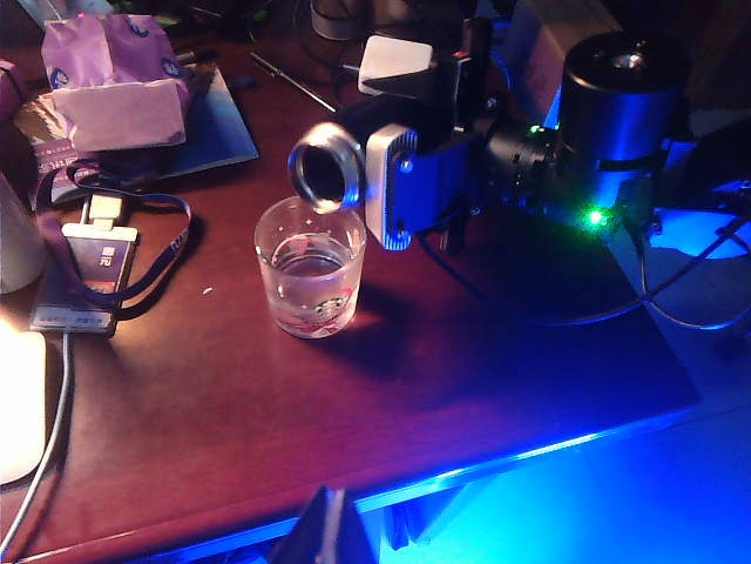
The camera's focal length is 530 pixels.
How far am I from the black thermos seen at (x=353, y=159), measured at the fingertips? Tell me briefly. Distance is 25 cm.
